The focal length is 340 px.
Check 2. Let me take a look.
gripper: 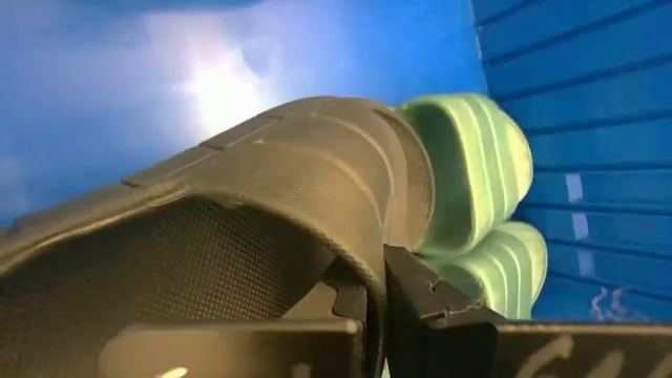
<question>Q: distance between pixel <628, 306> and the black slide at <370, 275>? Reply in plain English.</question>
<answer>approx 282 mm</answer>
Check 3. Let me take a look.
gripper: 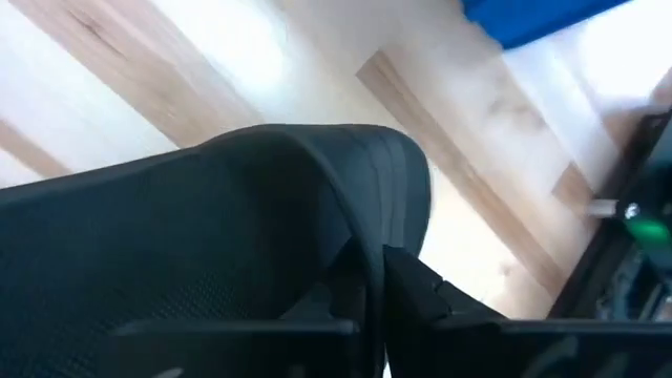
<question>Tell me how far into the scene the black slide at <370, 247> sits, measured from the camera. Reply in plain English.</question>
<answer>I'd say 84 mm.</answer>
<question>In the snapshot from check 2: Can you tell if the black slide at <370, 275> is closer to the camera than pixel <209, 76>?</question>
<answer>Yes.</answer>
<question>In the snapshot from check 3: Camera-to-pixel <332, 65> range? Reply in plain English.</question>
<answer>Depth: 181 mm.</answer>
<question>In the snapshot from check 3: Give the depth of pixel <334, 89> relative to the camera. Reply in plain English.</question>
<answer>That's 182 mm.</answer>
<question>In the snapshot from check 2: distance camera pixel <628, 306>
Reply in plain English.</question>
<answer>Roughly 251 mm from the viewpoint.</answer>
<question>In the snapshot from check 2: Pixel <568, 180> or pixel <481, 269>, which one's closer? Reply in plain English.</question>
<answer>Pretty sure it's pixel <481, 269>.</answer>
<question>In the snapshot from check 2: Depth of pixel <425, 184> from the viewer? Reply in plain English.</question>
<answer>About 178 mm.</answer>
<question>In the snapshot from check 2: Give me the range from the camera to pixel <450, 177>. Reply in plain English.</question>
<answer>It's 203 mm away.</answer>
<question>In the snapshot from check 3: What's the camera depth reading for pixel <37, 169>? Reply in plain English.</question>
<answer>Its depth is about 139 mm.</answer>
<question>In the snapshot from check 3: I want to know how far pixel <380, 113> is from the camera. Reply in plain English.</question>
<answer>192 mm from the camera.</answer>
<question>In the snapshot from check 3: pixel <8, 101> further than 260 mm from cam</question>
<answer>No.</answer>
